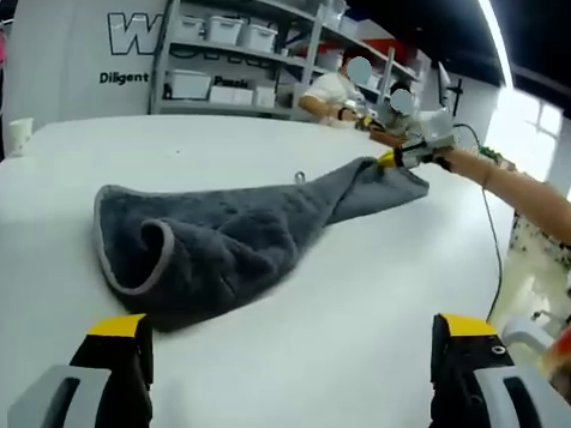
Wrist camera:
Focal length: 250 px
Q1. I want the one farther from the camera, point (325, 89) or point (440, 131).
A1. point (325, 89)

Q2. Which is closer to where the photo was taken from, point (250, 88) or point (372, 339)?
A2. point (372, 339)

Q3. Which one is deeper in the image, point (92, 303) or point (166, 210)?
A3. point (166, 210)

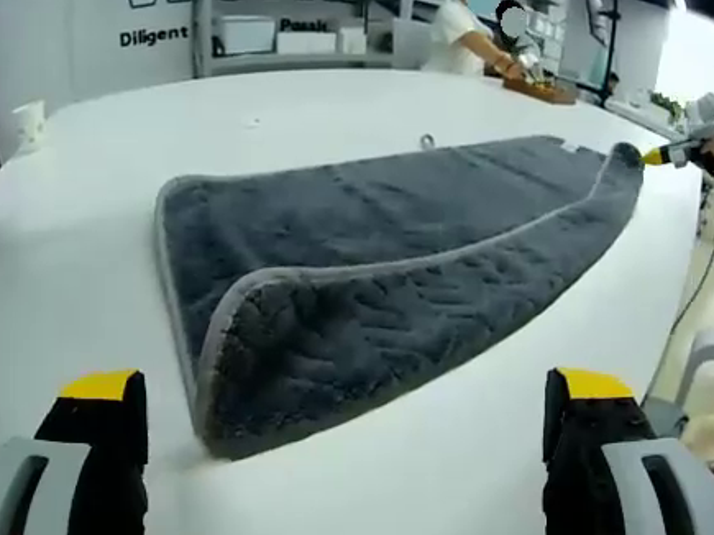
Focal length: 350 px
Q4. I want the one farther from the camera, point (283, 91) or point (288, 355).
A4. point (283, 91)

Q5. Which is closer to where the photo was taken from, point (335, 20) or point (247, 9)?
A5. point (247, 9)

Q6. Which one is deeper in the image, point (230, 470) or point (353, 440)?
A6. point (353, 440)

